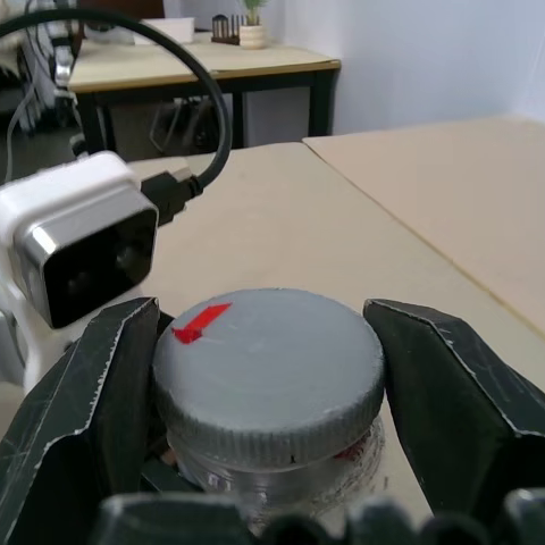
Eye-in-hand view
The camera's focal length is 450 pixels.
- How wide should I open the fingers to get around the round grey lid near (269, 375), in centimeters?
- 4.3 cm.
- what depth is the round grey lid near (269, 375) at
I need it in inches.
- 3.3 in.
